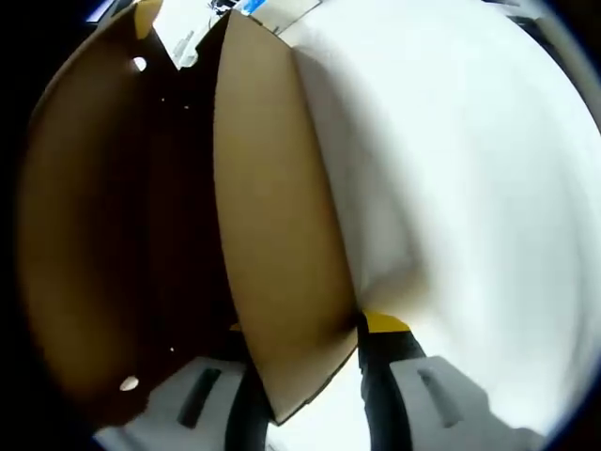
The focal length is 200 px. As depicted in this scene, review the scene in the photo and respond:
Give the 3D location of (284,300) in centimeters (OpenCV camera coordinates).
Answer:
(-1.2, 3.0, 7.8)

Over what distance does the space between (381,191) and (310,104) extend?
9.4cm

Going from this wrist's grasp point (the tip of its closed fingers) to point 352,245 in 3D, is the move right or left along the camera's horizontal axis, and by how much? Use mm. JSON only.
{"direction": "right", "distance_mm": 29}

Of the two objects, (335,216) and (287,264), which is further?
(335,216)

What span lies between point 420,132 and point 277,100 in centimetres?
9.0

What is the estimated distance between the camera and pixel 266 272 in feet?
0.243

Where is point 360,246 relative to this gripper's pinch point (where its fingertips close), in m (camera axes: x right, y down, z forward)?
(0.033, -0.039, 0.000)

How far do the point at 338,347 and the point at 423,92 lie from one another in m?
0.168

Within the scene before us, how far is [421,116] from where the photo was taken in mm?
94

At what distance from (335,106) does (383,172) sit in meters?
0.063

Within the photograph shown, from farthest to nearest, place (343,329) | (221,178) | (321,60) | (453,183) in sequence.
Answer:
(321,60) > (343,329) > (453,183) > (221,178)

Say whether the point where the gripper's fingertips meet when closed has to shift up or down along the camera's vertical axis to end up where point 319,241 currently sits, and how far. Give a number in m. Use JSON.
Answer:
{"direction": "up", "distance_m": 0.043}

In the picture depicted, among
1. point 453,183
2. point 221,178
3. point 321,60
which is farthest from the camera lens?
point 321,60

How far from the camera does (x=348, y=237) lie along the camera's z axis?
0.422 feet

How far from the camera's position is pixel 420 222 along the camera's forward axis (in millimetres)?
100

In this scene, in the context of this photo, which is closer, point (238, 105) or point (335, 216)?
point (238, 105)

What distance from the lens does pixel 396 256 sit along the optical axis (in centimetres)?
11.0

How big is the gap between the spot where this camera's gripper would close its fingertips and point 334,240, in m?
0.046

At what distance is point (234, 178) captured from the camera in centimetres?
7.0

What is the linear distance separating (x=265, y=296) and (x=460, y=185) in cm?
11.2

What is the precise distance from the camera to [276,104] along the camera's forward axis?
4.02 inches

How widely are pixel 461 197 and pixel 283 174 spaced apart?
0.318ft

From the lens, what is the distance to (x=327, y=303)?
0.102m

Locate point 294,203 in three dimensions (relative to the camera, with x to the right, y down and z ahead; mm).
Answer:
(-9, -12, 98)

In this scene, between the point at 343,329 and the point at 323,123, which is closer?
the point at 343,329

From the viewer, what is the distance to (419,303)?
3.99 inches

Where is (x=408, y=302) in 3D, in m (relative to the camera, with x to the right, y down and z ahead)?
(0.059, 0.045, 0.106)
